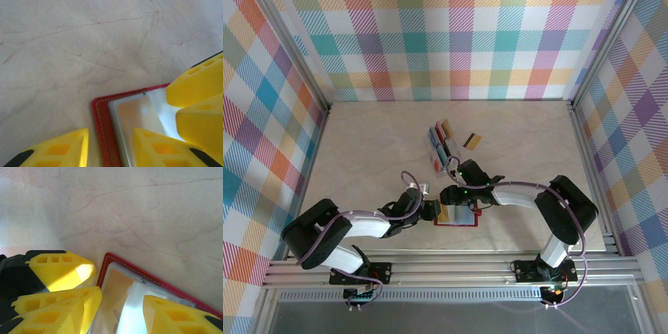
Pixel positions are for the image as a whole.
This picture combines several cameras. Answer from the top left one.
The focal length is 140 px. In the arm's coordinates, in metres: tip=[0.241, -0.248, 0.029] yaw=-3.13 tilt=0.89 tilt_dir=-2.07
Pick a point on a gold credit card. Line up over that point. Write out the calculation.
Gold credit card: at (134, 113)
Where the gripper would land: (103, 134)
Error right in the image ~ 0.026 m
Error up in the image ~ 0.017 m
Image right, in the arm's axes = (cos(yaw), sin(yaw)) = (cos(-3.13), sin(-3.13)) = (-1.000, -0.012)
Image up, in the arm's axes = (-sin(yaw), cos(yaw)) = (0.012, -1.000)
Move = error right * image right + error up * image up = 0.026 * (-1.000, -0.012) + 0.017 * (0.012, -1.000) = (-0.026, -0.017) m
New position = tip + move = (0.241, -0.248) + (-0.026, -0.017) = (0.215, -0.265) m
Length of the move = sqrt((-0.026)**2 + (-0.017)**2) = 0.031 m
Lined up already (within 0.02 m)? 0.031 >= 0.02, so no
